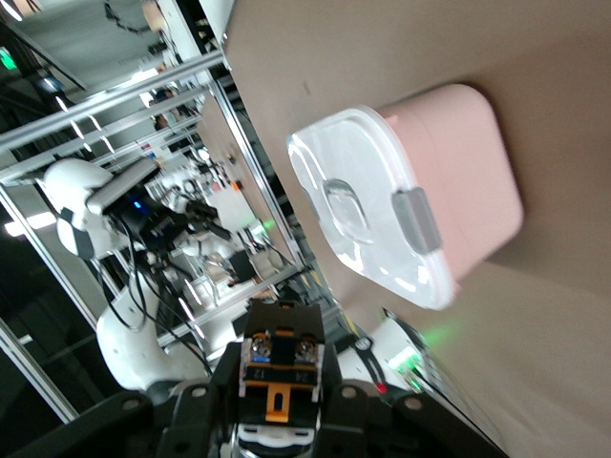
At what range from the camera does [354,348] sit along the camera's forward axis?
102.1 centimetres

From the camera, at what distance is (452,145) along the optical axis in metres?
0.37

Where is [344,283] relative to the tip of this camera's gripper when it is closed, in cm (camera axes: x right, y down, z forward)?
(14.9, 14.5, 125.3)

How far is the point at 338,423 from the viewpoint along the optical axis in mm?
101

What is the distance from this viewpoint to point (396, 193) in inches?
13.85

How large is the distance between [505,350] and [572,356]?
5.61 inches

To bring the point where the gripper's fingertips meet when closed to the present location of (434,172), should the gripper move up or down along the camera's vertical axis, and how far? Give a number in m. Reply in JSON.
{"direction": "up", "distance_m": 0.116}

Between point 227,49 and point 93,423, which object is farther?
point 227,49

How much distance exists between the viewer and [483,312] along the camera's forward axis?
60.3 cm

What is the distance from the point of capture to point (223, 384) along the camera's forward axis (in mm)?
124

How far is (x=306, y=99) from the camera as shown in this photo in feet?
2.79

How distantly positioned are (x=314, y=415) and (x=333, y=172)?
37.7cm

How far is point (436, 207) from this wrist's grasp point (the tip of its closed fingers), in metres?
0.25

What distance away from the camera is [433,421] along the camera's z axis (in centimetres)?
10.2

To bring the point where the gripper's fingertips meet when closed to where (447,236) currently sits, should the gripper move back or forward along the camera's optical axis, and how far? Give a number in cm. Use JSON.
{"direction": "forward", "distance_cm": 20.3}

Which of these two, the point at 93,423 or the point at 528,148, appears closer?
the point at 93,423

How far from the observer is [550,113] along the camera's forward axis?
335 mm

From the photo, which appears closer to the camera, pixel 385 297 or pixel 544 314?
pixel 544 314

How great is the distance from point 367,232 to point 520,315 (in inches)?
10.26

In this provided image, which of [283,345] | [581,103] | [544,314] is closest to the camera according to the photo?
[283,345]

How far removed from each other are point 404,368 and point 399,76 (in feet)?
2.49

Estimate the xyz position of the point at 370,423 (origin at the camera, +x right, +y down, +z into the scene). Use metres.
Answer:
(0.018, 0.057, 0.108)

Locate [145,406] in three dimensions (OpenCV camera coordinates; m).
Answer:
(-0.048, 0.053, 0.109)

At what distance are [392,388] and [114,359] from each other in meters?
0.69

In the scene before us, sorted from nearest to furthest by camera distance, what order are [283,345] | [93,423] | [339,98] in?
[93,423]
[283,345]
[339,98]

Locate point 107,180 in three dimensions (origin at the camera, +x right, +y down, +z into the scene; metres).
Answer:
(-0.305, -0.076, 0.559)

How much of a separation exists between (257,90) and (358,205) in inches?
34.80
